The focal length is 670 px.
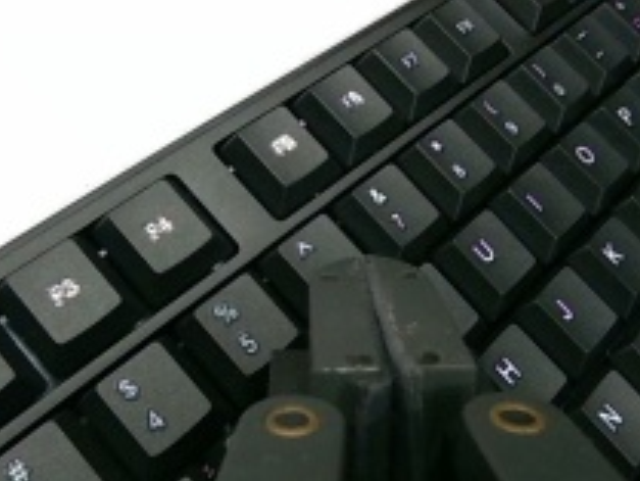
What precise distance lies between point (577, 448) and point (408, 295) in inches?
1.22

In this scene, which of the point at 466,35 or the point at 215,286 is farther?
the point at 466,35

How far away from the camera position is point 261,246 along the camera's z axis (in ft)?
0.390

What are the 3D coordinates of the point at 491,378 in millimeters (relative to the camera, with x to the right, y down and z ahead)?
(30, 24, 117)

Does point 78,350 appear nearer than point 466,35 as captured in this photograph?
Yes

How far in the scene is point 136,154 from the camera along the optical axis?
144 millimetres

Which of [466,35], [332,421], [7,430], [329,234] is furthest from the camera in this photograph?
[466,35]

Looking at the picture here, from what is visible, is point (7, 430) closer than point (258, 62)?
Yes

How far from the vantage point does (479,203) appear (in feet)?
0.450

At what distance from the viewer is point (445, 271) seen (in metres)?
0.125

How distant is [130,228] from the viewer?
111 mm

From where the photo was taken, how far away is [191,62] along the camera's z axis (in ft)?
0.521

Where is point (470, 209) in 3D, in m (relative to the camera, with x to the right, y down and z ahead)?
(0.030, -0.006, 0.136)

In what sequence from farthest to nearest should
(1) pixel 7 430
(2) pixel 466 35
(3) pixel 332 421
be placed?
(2) pixel 466 35 → (1) pixel 7 430 → (3) pixel 332 421

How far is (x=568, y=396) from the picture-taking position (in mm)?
126

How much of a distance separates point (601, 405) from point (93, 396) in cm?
8.8

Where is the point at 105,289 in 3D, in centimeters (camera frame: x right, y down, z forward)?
(-3.4, 0.8, 10.5)

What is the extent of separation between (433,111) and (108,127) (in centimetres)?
7.0

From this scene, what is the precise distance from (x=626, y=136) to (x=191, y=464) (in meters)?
0.118

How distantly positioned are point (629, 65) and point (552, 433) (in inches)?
5.13

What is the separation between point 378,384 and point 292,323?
0.121 feet

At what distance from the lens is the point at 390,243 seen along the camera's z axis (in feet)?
0.405

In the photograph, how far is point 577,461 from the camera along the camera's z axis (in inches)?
2.43
